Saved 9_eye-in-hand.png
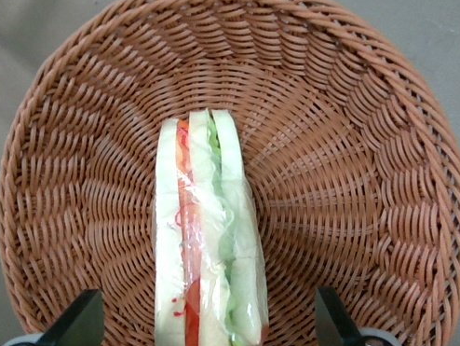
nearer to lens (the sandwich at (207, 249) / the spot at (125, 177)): The sandwich at (207, 249).
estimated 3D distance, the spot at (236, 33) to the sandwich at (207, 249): 14.0 cm.
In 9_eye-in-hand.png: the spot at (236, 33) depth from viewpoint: 23.1 cm.
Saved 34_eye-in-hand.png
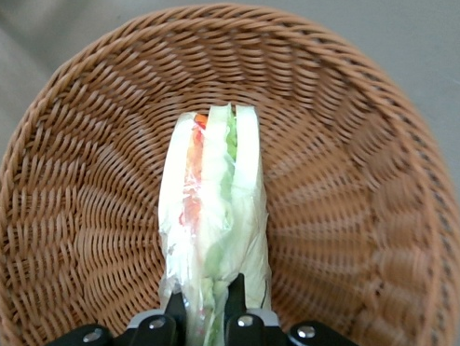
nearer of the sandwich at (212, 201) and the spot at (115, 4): The sandwich at (212, 201).
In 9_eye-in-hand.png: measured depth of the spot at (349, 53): 20.1 cm.
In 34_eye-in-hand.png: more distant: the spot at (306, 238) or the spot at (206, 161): The spot at (306, 238).
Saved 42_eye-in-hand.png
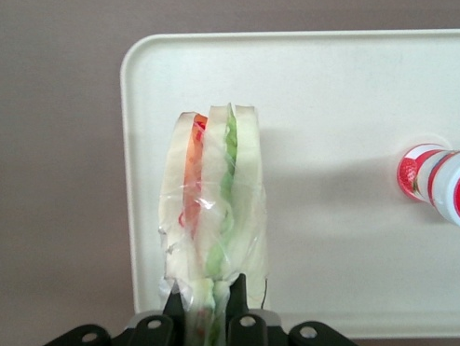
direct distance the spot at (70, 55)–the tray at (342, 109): 23.4 cm.
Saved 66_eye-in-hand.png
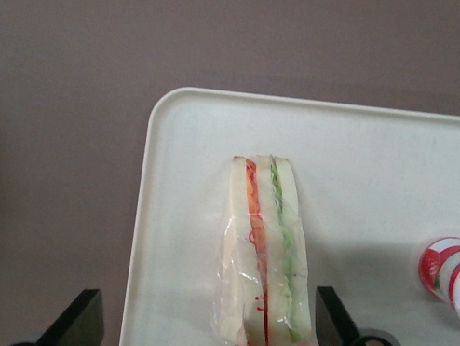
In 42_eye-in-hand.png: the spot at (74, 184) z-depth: 32.2 cm.
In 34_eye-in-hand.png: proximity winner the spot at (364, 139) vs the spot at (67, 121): The spot at (364, 139).
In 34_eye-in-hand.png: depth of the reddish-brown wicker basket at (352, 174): 24.3 cm.
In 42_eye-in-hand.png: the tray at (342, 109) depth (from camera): 30.1 cm.
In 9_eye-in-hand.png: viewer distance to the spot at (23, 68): 30.8 cm.
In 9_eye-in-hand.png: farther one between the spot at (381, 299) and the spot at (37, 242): The spot at (37, 242).
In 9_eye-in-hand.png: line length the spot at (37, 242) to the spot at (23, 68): 15.3 cm.
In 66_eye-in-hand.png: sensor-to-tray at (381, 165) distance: 28.7 cm.
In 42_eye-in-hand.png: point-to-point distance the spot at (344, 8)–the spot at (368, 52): 4.1 cm.
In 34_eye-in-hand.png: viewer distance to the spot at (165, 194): 16.6 cm.
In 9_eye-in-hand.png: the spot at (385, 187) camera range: 23.2 cm.
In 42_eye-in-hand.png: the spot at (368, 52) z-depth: 29.3 cm.
